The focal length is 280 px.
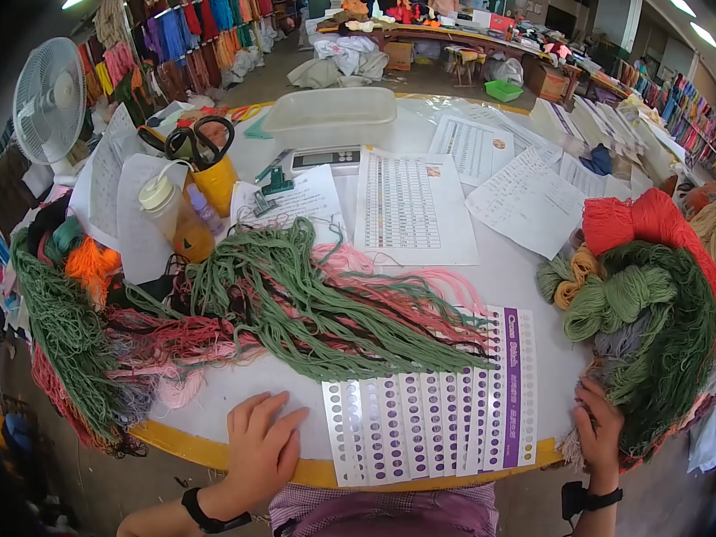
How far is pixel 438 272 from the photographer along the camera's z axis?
41.6cm

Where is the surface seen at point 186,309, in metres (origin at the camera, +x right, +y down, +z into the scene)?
(-0.274, 0.065, 0.375)

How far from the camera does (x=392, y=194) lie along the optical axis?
509mm

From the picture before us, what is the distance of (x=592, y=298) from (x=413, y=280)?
0.891 feet

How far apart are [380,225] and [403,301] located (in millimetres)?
148

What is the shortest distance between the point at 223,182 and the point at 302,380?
1.211 ft

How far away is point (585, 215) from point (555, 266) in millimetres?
102

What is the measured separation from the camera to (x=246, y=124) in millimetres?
706

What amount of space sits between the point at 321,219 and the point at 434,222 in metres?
0.199

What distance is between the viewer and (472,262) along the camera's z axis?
1.391 feet

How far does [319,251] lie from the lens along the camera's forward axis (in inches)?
17.10

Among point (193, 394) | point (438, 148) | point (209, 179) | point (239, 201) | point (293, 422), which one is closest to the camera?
point (293, 422)

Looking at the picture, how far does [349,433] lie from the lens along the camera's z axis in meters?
0.302

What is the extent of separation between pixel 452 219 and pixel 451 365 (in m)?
0.260

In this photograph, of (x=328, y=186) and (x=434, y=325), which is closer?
(x=434, y=325)

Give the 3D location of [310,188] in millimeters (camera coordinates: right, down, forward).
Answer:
(-94, -155, 517)

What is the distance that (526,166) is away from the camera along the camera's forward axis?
52.6 cm

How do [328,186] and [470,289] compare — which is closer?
[470,289]

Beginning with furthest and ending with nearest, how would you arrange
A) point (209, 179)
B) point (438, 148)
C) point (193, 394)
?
point (438, 148)
point (209, 179)
point (193, 394)

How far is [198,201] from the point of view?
16.62 inches

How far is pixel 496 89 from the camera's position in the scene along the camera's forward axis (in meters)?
2.144

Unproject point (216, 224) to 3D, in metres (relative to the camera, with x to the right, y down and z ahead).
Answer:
(-0.273, -0.083, 0.476)
